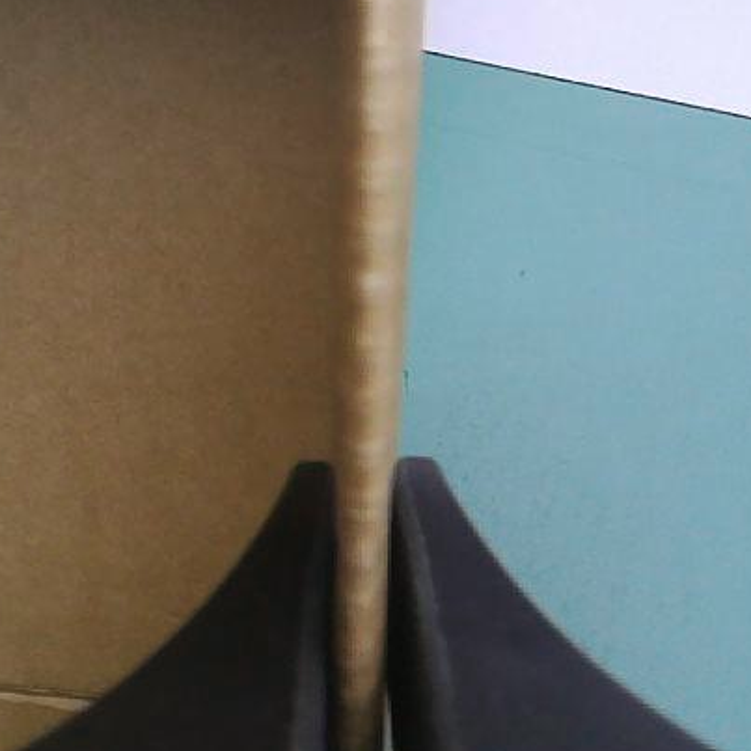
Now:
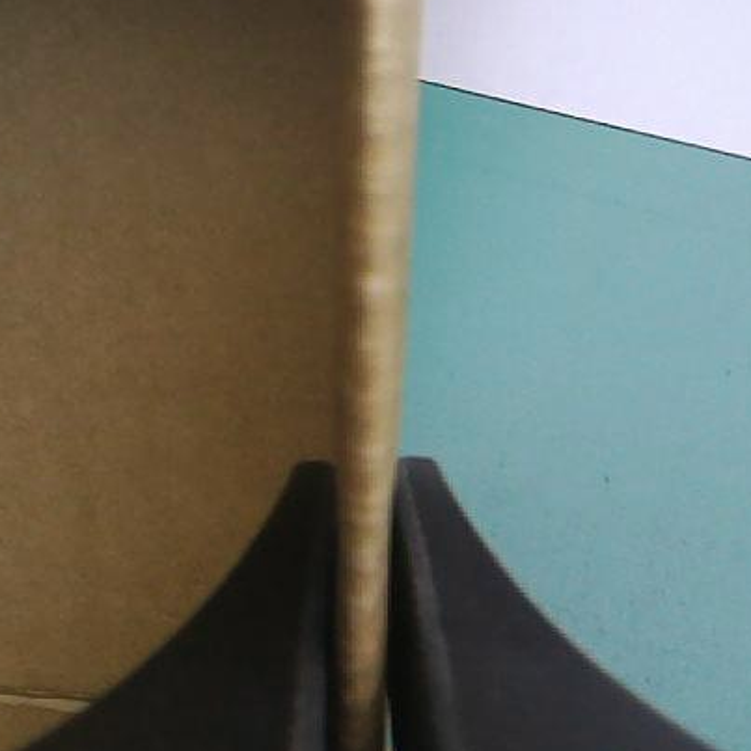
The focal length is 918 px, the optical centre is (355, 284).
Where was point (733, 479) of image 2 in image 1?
[524, 373]
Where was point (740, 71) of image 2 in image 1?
out of view
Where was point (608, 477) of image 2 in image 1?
[411, 376]
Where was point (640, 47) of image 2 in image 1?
out of view
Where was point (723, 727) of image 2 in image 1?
hidden
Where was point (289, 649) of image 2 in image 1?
on the gripper
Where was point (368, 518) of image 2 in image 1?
moved
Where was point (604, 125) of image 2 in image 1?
[429, 53]
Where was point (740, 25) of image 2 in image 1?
out of view
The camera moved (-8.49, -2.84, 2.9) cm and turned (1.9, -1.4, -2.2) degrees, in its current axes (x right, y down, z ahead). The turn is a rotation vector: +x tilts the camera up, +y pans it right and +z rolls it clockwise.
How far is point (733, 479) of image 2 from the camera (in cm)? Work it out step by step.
Match in image 1: (524, 373)
Lens distortion: small
Corrected for the turn = (524, 373) rotated by (-1.9, 1.4, 2.2) degrees = (544, 411)
Parallax in x = 544 - 733 = -189 px
Pixels from centre = 544 - 355 = 189 px
Depth = (focal length · move right - pixels from centre · move ahead) / parallax = (918 · (-8.49) - 189 · 2.9) / (-189) = (-7793.82 - 548.1) / (-189) = -8341.92 / (-189) = 44.1 cm
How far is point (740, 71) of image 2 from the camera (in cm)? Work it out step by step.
Match in image 1: out of view, so can't triangulate
Estimated depth ≈ 55.3 cm
